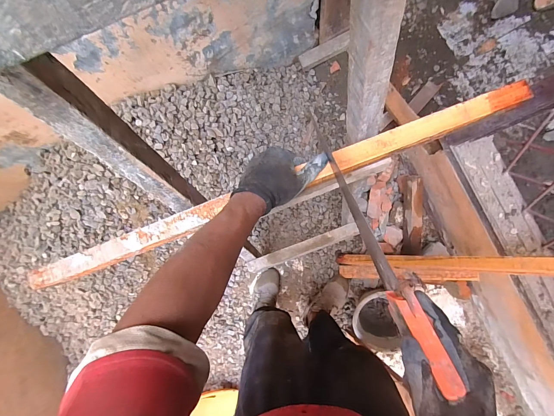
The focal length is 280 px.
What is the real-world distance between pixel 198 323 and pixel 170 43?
83.1cm

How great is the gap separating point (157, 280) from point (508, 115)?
731 mm

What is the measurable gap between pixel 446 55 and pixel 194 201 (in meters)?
1.277

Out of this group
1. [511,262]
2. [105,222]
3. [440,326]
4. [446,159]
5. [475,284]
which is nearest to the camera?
[440,326]

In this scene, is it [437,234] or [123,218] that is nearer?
[123,218]

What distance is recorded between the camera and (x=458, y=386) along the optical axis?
26.7 centimetres

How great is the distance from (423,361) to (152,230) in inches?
17.89

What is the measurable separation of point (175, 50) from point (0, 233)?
1076 mm

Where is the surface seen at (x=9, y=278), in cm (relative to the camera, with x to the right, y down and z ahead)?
(-103.9, 27.3, 109.2)

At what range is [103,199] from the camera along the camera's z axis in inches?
37.34

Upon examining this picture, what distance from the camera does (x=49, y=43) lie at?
18.9 centimetres

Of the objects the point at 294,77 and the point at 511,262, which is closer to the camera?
the point at 511,262

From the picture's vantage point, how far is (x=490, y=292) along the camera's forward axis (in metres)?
1.022

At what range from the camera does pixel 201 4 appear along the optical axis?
75.5 centimetres

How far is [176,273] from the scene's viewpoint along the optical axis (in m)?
0.292

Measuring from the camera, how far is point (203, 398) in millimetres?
1212

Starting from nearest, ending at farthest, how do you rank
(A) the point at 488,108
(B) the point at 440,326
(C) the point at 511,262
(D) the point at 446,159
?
1. (B) the point at 440,326
2. (A) the point at 488,108
3. (C) the point at 511,262
4. (D) the point at 446,159

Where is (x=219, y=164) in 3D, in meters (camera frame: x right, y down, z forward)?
(-0.217, -0.162, 1.055)

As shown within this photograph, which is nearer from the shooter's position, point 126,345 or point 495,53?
point 126,345

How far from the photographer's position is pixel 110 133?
32.8 cm

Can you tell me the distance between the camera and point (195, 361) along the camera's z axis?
0.248 m

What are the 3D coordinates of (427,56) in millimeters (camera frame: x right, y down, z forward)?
(649, -653, 1213)

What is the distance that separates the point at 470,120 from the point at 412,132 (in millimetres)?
91
